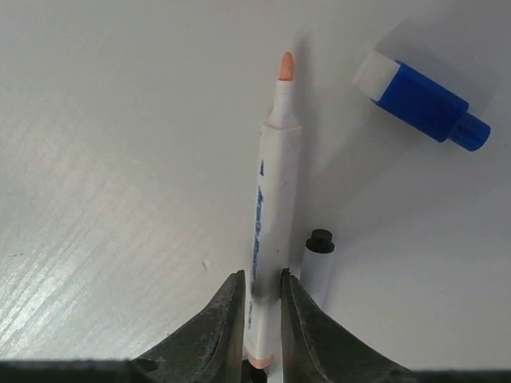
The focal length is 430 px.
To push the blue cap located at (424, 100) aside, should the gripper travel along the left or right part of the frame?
Right.

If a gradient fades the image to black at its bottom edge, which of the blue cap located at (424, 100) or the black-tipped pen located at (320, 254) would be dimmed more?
The black-tipped pen.

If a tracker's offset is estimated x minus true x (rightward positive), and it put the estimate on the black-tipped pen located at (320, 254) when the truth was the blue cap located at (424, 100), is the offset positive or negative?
Negative.

